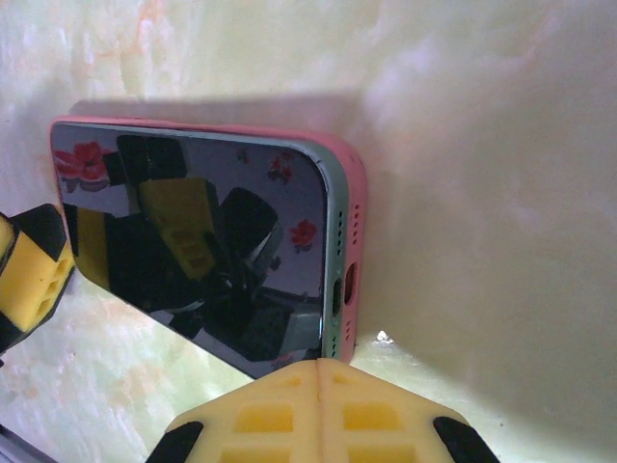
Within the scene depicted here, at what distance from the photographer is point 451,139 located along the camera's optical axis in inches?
3.18

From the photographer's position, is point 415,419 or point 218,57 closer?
point 415,419

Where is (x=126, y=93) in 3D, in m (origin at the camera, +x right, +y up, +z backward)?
(-0.071, 0.053, -0.143)

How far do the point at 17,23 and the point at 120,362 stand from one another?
0.580 feet

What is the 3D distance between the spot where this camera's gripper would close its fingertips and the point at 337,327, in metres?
0.013

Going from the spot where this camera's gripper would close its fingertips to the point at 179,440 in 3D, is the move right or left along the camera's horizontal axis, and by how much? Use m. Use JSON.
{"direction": "left", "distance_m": 0.022}

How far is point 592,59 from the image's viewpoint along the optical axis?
0.212ft

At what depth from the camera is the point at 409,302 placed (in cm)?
9.6

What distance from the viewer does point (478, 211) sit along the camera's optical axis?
0.081m

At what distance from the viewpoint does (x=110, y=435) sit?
240mm

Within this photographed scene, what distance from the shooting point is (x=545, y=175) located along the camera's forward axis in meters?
0.072

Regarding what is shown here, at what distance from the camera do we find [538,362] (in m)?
0.081

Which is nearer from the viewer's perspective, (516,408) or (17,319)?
(516,408)

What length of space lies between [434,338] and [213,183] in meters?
0.070

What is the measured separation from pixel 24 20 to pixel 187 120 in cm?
12.0

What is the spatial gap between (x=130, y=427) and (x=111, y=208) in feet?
0.485

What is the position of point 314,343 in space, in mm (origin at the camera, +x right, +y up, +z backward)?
(1, -28, -94)

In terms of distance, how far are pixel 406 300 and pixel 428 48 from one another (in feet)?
0.193

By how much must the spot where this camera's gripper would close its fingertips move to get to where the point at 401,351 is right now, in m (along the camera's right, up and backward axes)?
(0.023, 0.004, -0.008)

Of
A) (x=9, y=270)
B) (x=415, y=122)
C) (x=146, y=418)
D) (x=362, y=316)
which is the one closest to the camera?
(x=415, y=122)

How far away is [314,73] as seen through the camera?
9.5 centimetres

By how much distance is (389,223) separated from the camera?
0.307 ft

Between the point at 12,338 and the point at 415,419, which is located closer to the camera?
the point at 415,419

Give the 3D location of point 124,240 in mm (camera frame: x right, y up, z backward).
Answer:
(-71, -3, -142)

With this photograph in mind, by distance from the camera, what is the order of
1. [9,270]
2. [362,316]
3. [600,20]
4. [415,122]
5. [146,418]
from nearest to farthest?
[600,20] < [415,122] < [362,316] < [9,270] < [146,418]

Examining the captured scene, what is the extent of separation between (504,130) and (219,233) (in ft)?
0.247

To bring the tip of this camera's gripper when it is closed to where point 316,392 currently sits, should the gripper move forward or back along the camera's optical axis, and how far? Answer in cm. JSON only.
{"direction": "back", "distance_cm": 1.9}
